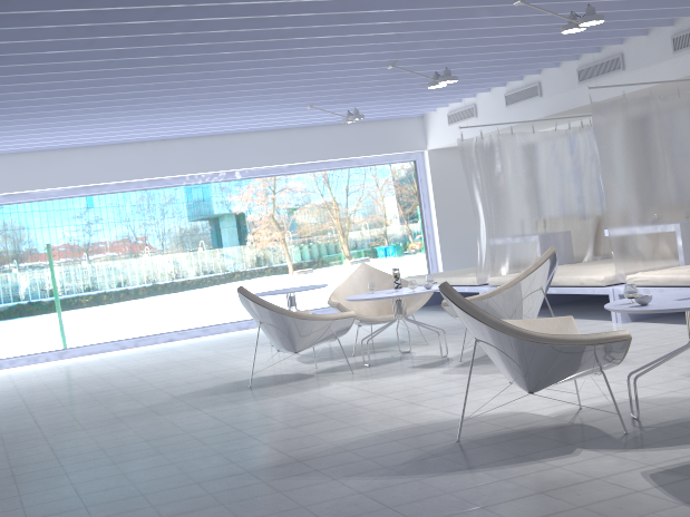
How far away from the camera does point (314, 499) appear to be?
3955 millimetres

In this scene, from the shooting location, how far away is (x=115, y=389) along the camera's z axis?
822 centimetres

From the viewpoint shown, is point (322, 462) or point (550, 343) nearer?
point (550, 343)

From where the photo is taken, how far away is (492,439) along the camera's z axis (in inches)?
182

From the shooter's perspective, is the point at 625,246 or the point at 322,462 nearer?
the point at 322,462

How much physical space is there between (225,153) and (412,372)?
5.97m

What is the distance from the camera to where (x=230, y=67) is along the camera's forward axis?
790 centimetres

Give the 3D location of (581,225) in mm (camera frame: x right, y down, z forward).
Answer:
(2575, -357, 10825)

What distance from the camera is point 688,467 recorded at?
3.74 metres

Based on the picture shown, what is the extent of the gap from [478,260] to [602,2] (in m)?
3.48

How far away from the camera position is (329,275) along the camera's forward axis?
1460 cm

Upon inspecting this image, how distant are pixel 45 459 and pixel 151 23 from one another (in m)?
2.76

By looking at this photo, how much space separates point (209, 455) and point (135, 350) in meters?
6.70

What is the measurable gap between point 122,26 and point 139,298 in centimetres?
775

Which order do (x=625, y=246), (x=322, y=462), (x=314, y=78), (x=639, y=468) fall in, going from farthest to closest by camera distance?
(x=314, y=78), (x=625, y=246), (x=322, y=462), (x=639, y=468)

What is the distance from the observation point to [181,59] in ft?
24.3

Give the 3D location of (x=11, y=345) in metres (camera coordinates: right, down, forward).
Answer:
(-4.39, 1.15, 12.92)

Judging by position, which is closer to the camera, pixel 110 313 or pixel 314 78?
pixel 314 78

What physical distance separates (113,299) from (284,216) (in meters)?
2.73

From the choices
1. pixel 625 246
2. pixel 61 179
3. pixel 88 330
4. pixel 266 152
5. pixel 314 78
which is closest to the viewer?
pixel 625 246

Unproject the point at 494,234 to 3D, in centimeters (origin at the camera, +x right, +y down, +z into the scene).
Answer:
(157, -25, 1041)

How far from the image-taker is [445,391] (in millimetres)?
6066

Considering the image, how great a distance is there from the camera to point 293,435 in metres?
5.32
